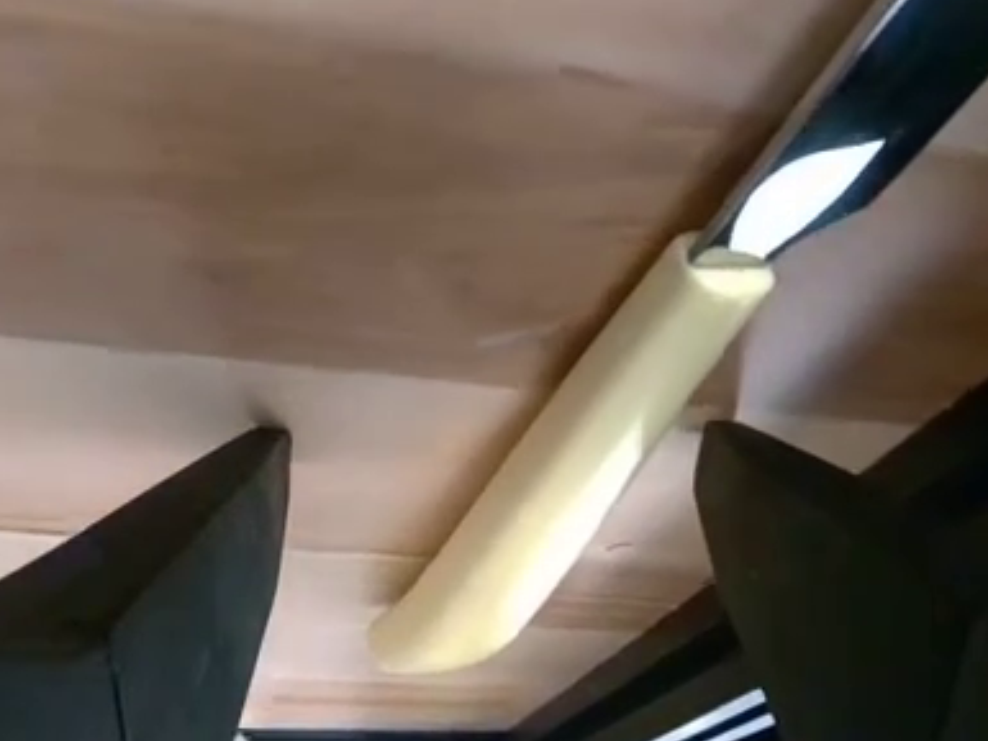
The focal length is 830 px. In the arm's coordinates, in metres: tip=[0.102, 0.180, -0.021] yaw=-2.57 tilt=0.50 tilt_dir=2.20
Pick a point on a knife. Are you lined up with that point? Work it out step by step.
Knife: pixel (563, 475)
Going straight down, the gripper lands at: (483, 449)
Gap right in the image ≈ 0.007 m
Gap up in the image ≈ 0.010 m, ignoring height (the point only appears below the landing spot because of the viewpoint)
Image right, in the arm's axes = (cos(yaw), sin(yaw)) = (cos(-2.57), sin(-2.57)) = (-0.841, -0.541)
Image up, in the arm's axes = (-sin(yaw), cos(yaw)) = (0.541, -0.841)
Move = gap right · image right + gap up · image up = 0.007 · (-0.841, -0.541) + 0.010 · (0.541, -0.841) = (0.000, -0.012) m
New position = tip + move = (0.102, 0.180) + (0.000, -0.012) = (0.102, 0.168) m
Distance to move = √(0.000² + (-0.012)²) = 0.012 m
Lined up (within 0.02 m)? 0.012 < 0.02, so yes
